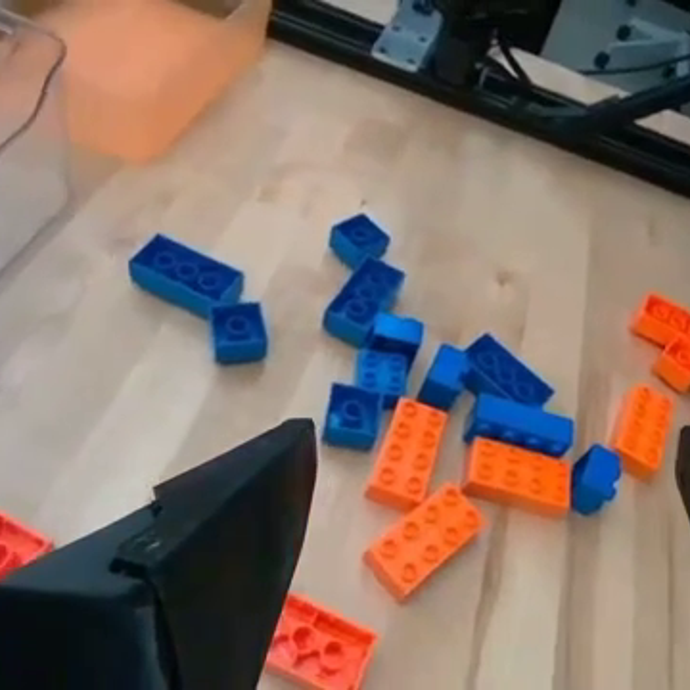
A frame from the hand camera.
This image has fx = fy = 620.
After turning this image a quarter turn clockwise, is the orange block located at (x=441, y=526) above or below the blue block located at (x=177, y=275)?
below
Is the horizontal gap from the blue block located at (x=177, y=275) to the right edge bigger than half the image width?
yes
